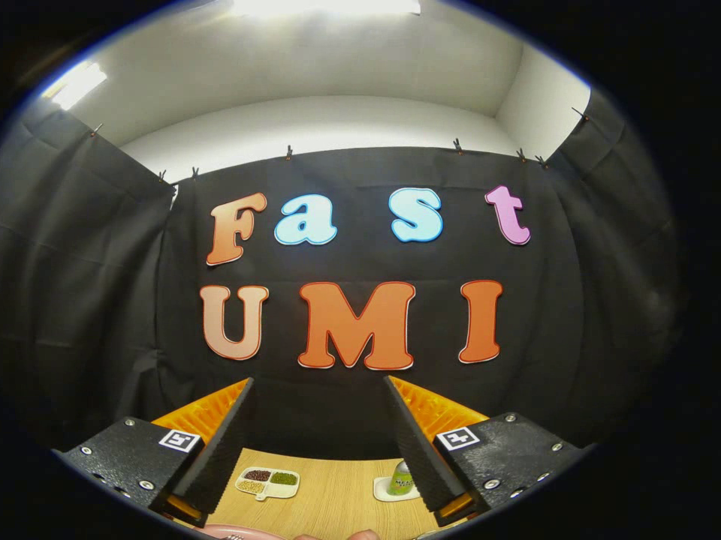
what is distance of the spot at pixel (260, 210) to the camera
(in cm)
about 85.7cm
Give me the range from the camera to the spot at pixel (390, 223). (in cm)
about 79.1cm
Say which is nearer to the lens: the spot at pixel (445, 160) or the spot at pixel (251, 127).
the spot at pixel (445, 160)
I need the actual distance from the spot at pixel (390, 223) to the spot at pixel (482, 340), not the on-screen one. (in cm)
about 52.2cm
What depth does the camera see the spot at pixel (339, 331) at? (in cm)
about 71.5cm
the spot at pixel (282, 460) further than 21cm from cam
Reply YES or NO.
YES
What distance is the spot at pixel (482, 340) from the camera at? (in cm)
about 68.1cm
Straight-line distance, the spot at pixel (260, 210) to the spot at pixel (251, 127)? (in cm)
about 106.6cm
